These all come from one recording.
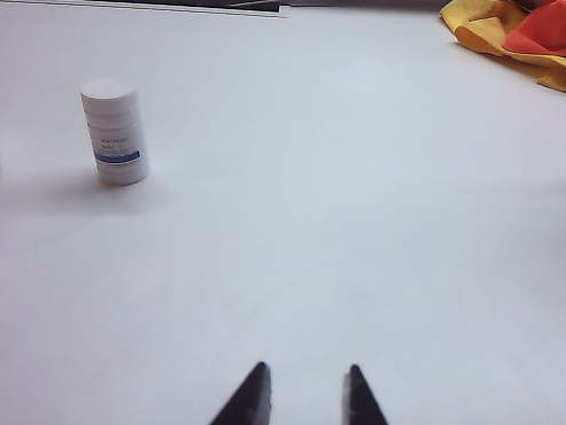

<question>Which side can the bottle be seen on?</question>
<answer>left</answer>
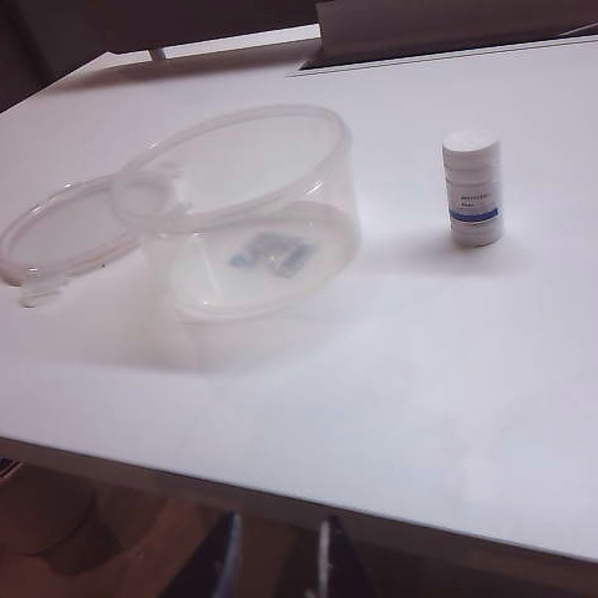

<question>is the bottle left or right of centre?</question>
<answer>right</answer>
